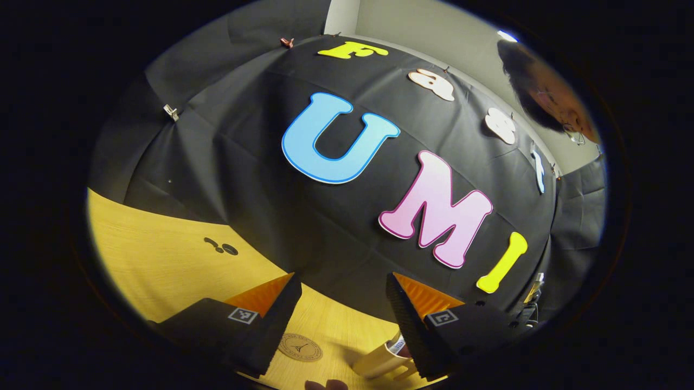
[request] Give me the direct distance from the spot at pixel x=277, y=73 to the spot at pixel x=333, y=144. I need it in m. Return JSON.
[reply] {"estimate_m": 0.51}
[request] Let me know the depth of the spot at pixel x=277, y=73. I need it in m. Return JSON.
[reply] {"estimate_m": 0.52}
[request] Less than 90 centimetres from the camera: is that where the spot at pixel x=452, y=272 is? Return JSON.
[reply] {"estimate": true}
